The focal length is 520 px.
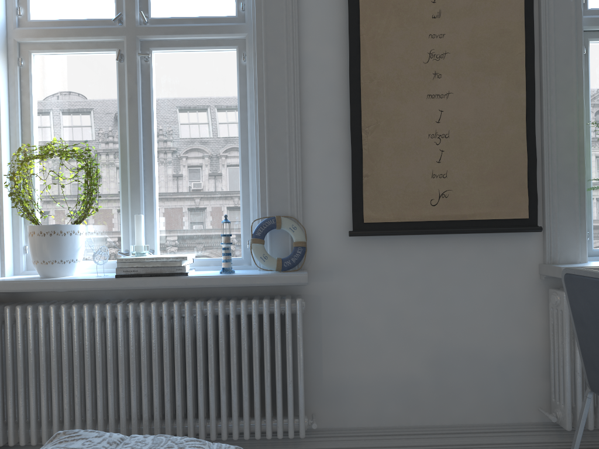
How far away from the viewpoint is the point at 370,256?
215 cm

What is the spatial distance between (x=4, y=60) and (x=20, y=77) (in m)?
0.09

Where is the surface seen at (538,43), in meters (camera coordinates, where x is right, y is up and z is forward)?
(0.99, 0.79, 2.15)

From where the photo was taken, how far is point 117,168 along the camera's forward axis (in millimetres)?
2264

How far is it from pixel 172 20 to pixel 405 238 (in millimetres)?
1367

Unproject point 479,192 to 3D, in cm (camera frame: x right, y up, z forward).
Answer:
(74, 17, 212)

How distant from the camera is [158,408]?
201 centimetres

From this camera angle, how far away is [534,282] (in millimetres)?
2159

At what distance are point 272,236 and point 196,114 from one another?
0.65 m

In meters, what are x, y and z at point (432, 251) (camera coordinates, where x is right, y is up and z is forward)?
(0.55, -0.07, 2.16)

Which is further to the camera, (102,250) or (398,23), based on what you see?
(102,250)

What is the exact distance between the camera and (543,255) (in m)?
2.16

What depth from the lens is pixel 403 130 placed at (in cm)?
211

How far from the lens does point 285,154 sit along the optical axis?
6.98 ft

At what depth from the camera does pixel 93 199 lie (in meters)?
2.13

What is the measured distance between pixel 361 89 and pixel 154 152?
92 cm

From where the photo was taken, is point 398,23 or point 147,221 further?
point 147,221

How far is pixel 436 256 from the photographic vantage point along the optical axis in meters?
2.15

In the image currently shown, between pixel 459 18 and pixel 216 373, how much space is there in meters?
1.73

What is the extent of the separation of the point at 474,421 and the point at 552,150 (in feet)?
3.84
